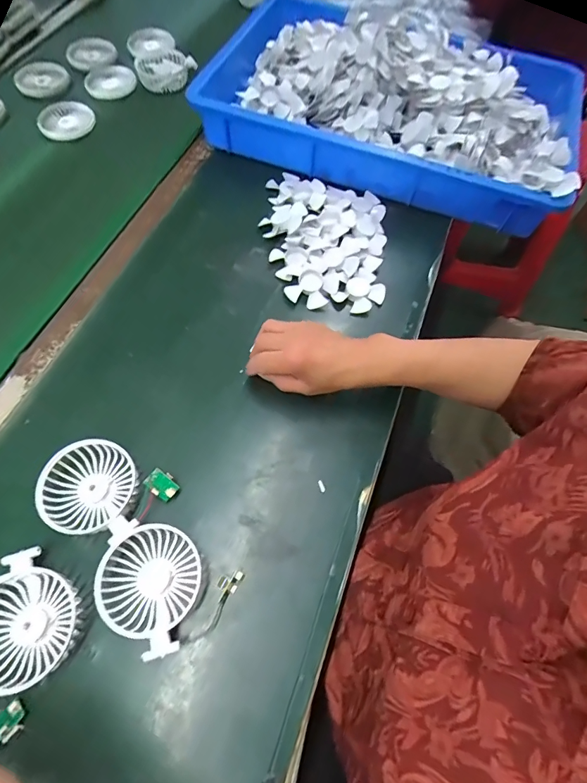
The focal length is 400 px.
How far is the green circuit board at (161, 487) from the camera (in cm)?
40.3
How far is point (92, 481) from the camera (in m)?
0.386
